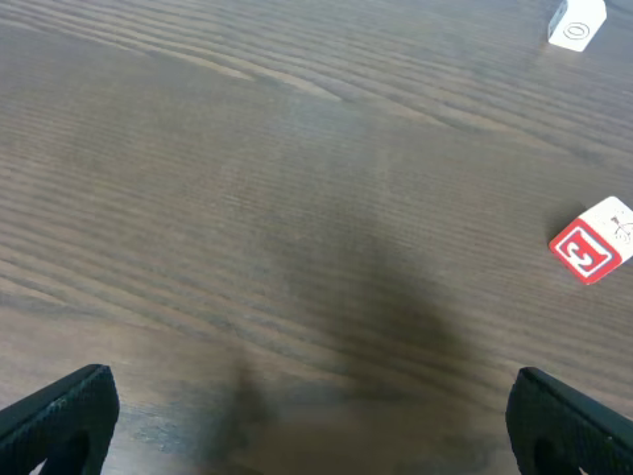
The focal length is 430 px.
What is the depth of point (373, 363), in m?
0.196
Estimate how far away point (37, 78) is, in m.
0.270
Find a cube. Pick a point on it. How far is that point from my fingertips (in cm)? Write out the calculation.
Where the fingertips would meet: at (304, 390), depth ≈ 9.5 cm
Cube: at (609, 235), depth ≈ 21.1 cm
Ahead = object depth - fingertip depth = 21.1 - 9.5 = 11.6 cm
Right of the fingertips ≈ 15.1 cm
Down from the fingertips ≈ -3.5 cm
Total distance = sqrt(ahead^2 + right^2 + down^2) = sqrt(11.6^2 + 15.1^2 + (-3.5)^2) = 19.4 cm
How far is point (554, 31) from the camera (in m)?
0.350
